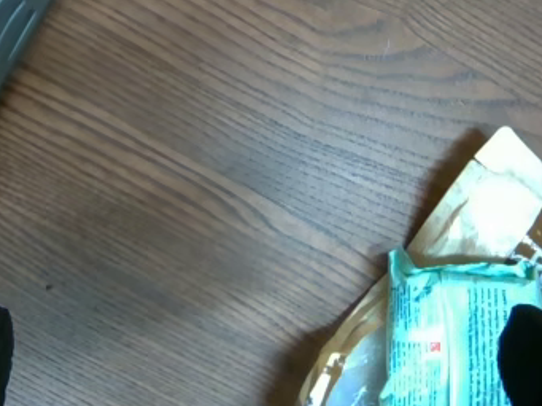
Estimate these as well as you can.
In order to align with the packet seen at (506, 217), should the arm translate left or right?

right

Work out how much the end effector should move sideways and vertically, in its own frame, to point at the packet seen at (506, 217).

right 13.2 cm / down 7.9 cm

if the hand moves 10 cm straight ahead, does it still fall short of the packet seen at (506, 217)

yes

